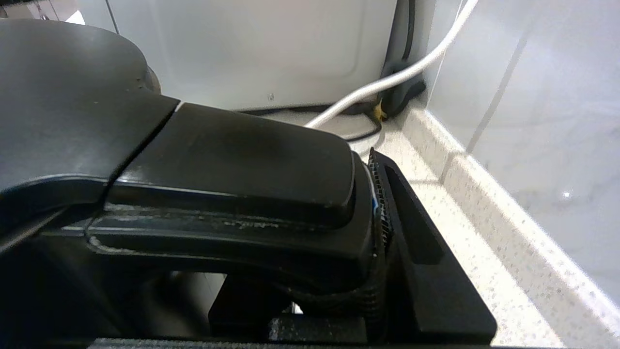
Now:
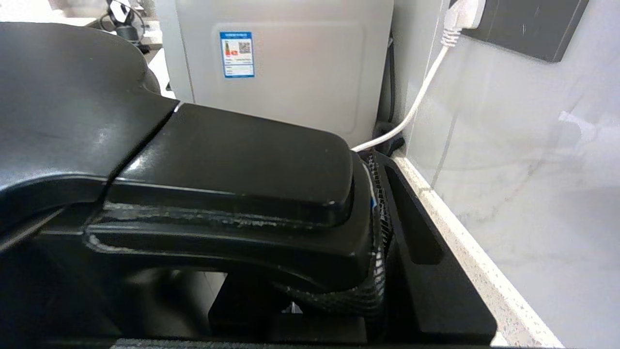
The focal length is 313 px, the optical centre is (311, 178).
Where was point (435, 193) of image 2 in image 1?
[474, 159]
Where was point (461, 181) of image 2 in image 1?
[524, 142]
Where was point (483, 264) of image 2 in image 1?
[563, 275]
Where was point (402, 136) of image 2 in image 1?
[423, 80]
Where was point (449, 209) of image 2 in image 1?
[496, 185]
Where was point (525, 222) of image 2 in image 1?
out of view
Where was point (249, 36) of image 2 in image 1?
out of view
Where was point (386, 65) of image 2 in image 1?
out of view
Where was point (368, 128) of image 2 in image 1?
[374, 69]
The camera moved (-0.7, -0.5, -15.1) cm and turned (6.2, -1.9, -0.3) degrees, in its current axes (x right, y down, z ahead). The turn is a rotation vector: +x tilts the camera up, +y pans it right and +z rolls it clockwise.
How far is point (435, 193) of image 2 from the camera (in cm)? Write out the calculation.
In image 1: (474, 159)
Lens distortion: small
With the camera's turn undone = (474, 159) rotated by (-6.2, 1.9, 0.3) degrees = (487, 194)
Shift in x = 487 - 435 = 52 px
Pixels from centre = 487 - 311 = 176 px
Depth = (focal length · move right - pixels from centre · move ahead) / shift = (313 · (-0.7) - 176 · (-15.1)) / 52 = (-219.1 - (-2657.6)) / 52 = 2438.5 / 52 = 46.9 cm
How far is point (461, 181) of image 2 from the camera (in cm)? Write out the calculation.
In image 1: (524, 142)
Lens distortion: small
With the camera's turn undone = (524, 142) rotated by (-6.2, 1.9, 0.3) degrees = (538, 177)
Shift in x = 538 - 461 = 77 px
Pixels from centre = 538 - 311 = 227 px
Depth = (focal length · move right - pixels from centre · move ahead) / shift = (313 · (-0.7) - 227 · (-15.1)) / 77 = (-219.1 - (-3427.7)) / 77 = 3208.6 / 77 = 41.7 cm
